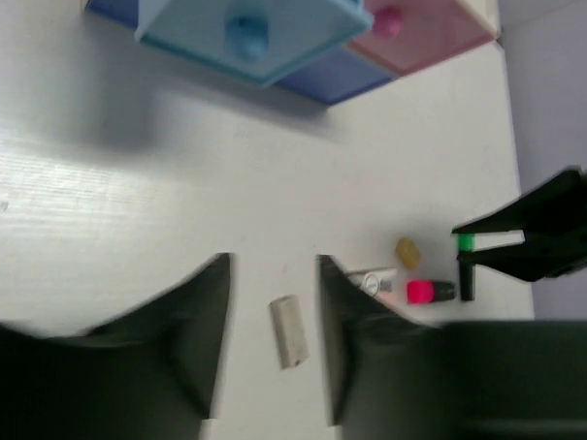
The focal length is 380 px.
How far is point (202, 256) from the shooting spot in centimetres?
26.8

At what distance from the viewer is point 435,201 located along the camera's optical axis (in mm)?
516

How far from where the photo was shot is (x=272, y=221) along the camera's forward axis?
0.316 m

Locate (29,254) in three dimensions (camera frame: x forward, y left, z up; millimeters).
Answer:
(198, 140, -18)

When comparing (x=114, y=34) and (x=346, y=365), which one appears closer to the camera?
(x=346, y=365)

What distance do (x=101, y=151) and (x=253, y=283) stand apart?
0.142 m

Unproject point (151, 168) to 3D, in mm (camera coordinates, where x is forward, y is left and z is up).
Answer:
(250, 94, 34)

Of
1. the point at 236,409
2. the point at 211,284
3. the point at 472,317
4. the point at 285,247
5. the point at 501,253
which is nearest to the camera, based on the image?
the point at 211,284

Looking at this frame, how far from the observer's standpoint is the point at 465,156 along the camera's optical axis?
1.984 feet

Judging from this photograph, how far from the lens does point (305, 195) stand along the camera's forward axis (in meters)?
0.346

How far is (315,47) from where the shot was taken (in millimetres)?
183

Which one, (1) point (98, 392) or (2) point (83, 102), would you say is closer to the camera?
(1) point (98, 392)

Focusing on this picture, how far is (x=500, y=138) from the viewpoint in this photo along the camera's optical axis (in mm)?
730

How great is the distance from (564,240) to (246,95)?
11.73 inches

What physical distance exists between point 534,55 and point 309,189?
766 millimetres

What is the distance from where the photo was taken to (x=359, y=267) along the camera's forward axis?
0.388 meters

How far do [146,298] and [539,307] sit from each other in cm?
80.2

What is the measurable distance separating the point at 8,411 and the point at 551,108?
97.4cm

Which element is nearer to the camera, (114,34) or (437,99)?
(114,34)

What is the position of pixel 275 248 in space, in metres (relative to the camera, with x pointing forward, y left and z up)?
(0.315, 0.015, -0.024)

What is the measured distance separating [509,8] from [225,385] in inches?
35.98

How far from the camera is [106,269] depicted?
223 millimetres

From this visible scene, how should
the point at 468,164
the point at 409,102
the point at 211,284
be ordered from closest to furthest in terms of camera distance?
the point at 211,284 → the point at 409,102 → the point at 468,164
